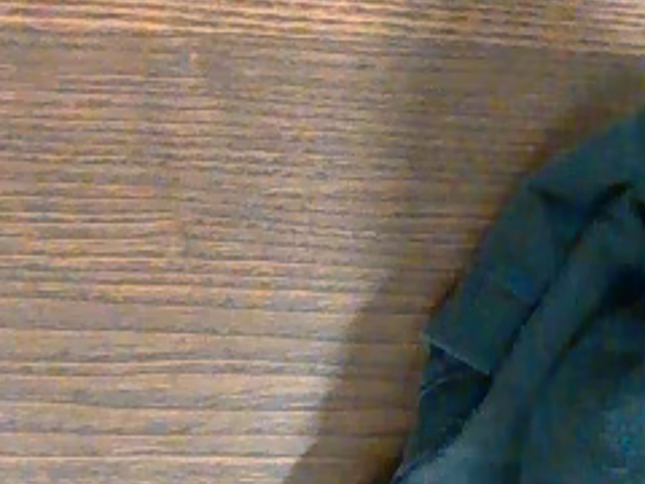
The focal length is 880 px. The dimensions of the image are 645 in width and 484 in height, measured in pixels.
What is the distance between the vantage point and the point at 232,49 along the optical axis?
21.0cm

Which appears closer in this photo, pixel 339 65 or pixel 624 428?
pixel 624 428

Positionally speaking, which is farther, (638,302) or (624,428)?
(638,302)

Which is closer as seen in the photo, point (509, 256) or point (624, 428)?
point (624, 428)

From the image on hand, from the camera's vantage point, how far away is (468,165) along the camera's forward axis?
0.223m

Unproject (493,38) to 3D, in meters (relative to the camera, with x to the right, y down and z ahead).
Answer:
(0.042, -0.050, 0.220)

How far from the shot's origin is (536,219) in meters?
0.222

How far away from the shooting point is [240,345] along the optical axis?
8.55 inches

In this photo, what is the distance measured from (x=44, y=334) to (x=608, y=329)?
13.6 cm

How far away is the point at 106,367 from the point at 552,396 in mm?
109

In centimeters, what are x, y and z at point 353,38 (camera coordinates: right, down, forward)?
(0.7, -4.8, 21.5)

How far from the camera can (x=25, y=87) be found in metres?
0.203

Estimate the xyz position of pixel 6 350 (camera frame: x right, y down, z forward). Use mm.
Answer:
(-76, 26, 208)

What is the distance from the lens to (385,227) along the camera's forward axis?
22.1cm

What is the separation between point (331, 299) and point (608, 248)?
6.9 cm

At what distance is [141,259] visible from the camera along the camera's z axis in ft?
0.692

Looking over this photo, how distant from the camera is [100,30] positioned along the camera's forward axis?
8.05 inches

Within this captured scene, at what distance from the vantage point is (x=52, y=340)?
20.9cm

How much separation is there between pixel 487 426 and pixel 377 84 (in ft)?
0.290

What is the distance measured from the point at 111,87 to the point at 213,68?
2.4 cm

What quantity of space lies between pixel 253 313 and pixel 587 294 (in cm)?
8.2
